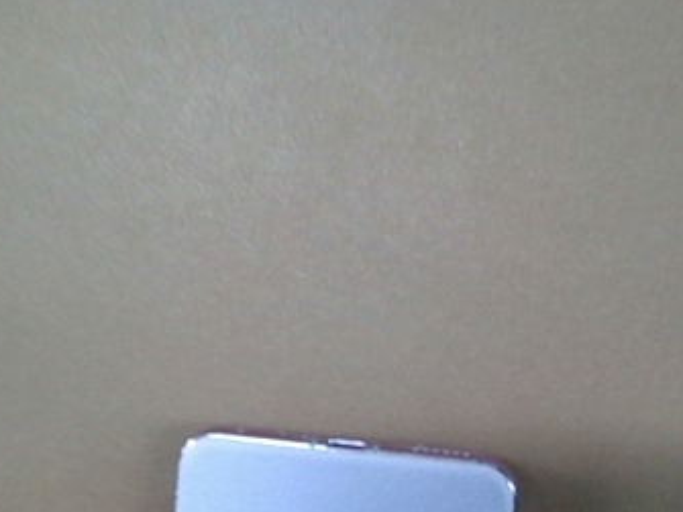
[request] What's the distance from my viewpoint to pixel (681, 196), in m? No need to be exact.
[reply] 0.18 meters
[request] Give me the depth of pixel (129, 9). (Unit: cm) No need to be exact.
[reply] 20 centimeters
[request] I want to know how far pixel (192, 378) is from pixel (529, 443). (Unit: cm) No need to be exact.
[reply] 8 centimeters
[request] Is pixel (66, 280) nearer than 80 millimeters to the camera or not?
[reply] no
